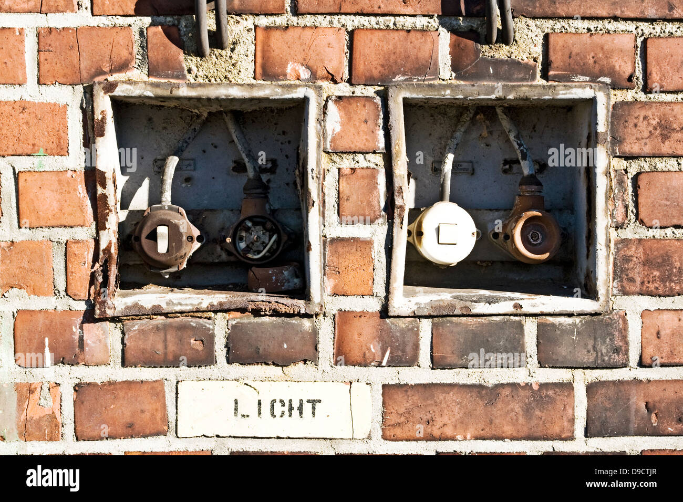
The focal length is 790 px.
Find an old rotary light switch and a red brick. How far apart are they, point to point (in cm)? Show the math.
Old rotary light switch: at (443, 233), depth ≈ 100.2 cm
Red brick: at (478, 411), depth ≈ 100.1 cm
Gap in the image plane ≈ 23.2 cm
Depth gap = 100.2 - 100.1 = 0.1 cm
Distance = √(gap in the image plane² + depth gap²) = √(23.2² + 0.1²) = 23.2 cm
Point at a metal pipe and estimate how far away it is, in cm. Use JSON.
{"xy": [452, 152], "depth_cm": 103.4}
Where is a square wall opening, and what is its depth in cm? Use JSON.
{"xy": [209, 197], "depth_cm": 104.7}
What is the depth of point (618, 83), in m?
0.99
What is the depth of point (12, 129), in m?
0.98
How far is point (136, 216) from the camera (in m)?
1.03
